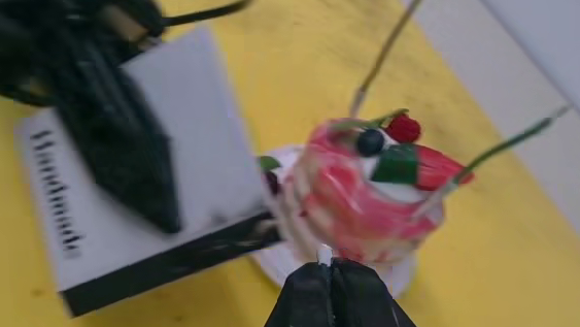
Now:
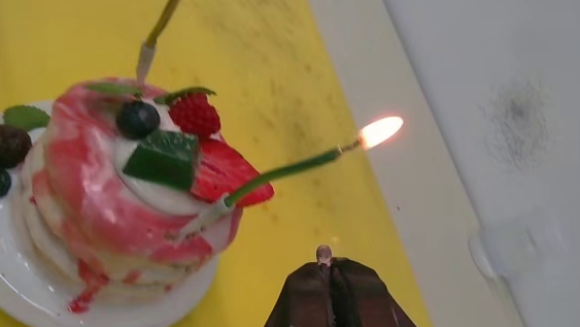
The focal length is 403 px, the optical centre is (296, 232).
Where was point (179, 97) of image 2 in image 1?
[386, 120]
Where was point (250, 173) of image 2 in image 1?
[452, 161]
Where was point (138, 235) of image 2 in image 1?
[386, 223]
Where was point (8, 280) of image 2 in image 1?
hidden
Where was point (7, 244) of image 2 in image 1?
[287, 251]
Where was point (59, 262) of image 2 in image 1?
hidden
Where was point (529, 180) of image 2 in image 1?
out of view
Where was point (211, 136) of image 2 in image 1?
[413, 141]
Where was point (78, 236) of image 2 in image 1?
[342, 233]
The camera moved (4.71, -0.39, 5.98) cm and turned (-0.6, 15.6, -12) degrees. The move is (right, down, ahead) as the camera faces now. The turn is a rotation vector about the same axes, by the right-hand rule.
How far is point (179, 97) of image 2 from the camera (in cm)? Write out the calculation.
Same point in image 1: (386, 120)
Lens distortion: small
Corrected for the turn = (386, 120) rotated by (0.6, -15.6, 12) degrees = (297, 128)
Parallax in x = 297 - 179 = 118 px
Pixels from centre = 297 - 296 = 1 px
Depth = (focal length * move right - pixels from centre * move ahead) / parallax = (403 * 4.71 - 1 * 5.98) / 118 = (1898.13 - 5.98) / 118 = 1892.15 / 118 = 16.0 cm
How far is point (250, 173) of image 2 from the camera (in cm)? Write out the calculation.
Same point in image 1: (452, 161)
Lens distortion: small
Corrected for the turn = (452, 161) rotated by (0.6, -15.6, 12) degrees = (347, 182)
Parallax in x = 347 - 250 = 97 px
Pixels from centre = 347 - 296 = 51 px
Depth = (focal length * move right - pixels from centre * move ahead) / parallax = (403 * 4.71 - 51 * 5.98) / 97 = (1898.13 - 304.98) / 97 = 1593.15 / 97 = 16.4 cm
